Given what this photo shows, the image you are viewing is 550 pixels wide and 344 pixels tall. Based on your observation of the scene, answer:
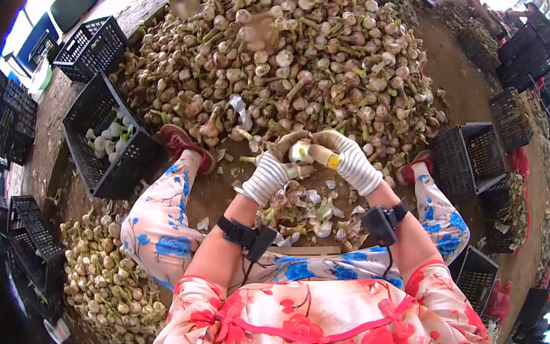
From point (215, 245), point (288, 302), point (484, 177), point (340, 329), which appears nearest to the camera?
point (340, 329)

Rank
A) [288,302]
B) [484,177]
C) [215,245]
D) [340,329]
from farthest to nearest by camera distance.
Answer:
[484,177]
[215,245]
[288,302]
[340,329]

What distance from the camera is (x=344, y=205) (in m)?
0.696

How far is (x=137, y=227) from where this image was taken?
0.984ft

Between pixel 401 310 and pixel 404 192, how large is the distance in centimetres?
67.3

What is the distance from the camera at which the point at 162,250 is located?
1.007 ft

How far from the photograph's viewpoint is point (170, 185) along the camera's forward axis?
458mm

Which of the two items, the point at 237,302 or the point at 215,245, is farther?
the point at 215,245

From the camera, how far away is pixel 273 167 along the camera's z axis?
339 millimetres

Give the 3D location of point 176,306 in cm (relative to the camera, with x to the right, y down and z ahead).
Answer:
(-14.8, 19.4, 22.3)

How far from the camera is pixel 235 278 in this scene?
1.125 feet

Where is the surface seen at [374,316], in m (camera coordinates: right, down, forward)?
(0.110, 0.172, 0.173)

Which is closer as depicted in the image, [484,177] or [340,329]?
[340,329]

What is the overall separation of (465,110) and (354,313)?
1130mm

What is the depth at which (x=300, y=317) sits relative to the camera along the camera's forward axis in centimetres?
19.3

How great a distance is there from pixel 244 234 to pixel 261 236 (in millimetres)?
32

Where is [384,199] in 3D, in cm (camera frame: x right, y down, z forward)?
(18.1, 4.8, 30.3)

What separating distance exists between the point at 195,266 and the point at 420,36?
1.505 meters

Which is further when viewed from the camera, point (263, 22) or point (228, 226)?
point (263, 22)

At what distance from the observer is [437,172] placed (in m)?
0.639

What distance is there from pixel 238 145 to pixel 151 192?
1.223ft

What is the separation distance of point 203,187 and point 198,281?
1.499 ft

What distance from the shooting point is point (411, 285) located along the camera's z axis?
0.238 m
